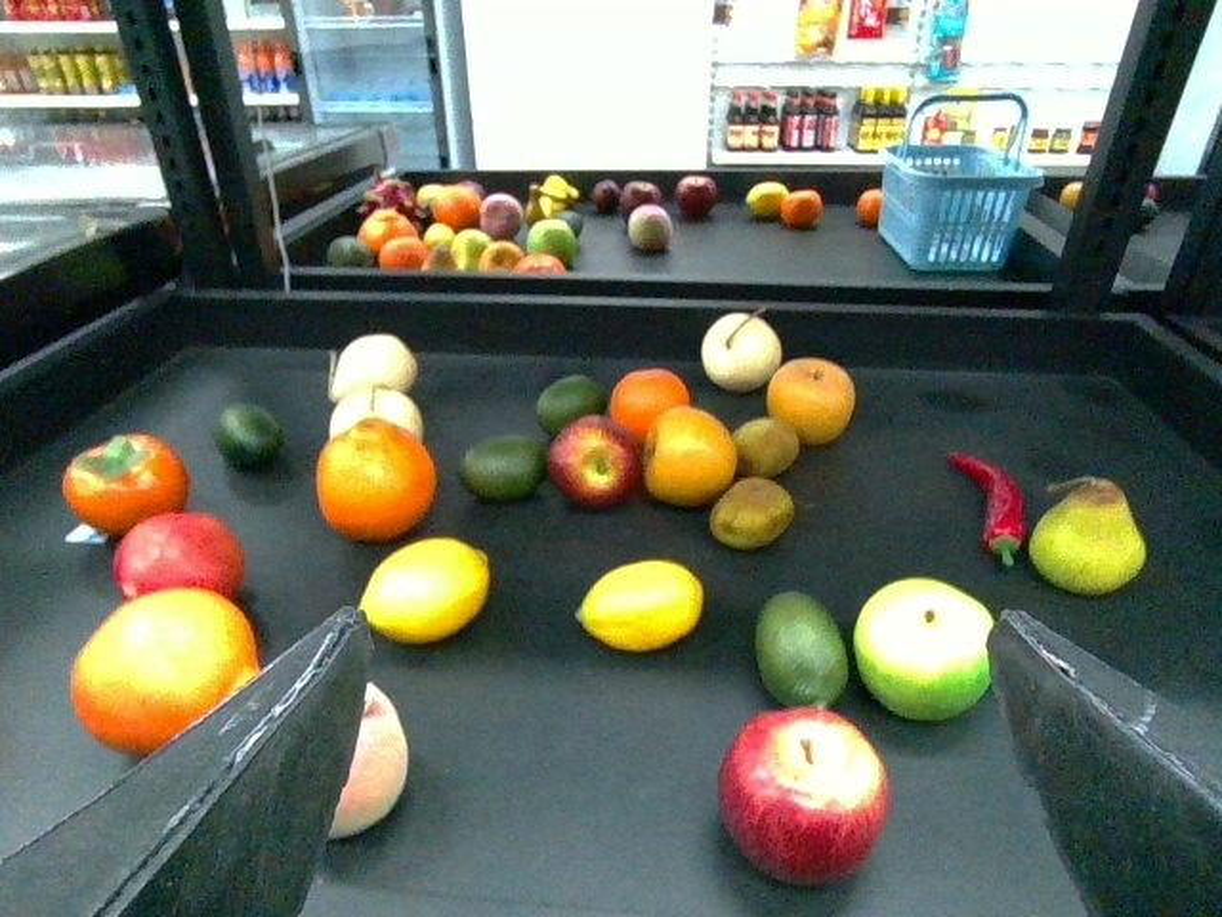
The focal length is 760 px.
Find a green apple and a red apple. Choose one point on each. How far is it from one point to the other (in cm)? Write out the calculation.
Green apple: pixel (921, 644), depth ≈ 46.0 cm
Red apple: pixel (802, 791), depth ≈ 36.3 cm
Offset across the image ≈ 10.8 cm
Depth offset = 46.0 − 36.3 = 9.7 cm
Straight-line distance = √(offset across the image² + depth offset²) = √(10.8² + 9.7²) = 14.5 cm
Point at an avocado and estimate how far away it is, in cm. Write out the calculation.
Pixel: (802, 644)
Edges: (755, 649), (846, 649)
Size in pixels = 846 − 755 = 91 px
Physical size ≈ 5.8 cm
Depth = focal length × physical size ÷ size in pixels = 760 × 5.8 ÷ 91 = 48.4 cm
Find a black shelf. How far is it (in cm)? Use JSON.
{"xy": [573, 824], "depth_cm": 42.5}
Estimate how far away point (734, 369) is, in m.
0.872
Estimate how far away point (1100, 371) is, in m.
0.914
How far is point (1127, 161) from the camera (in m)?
0.914
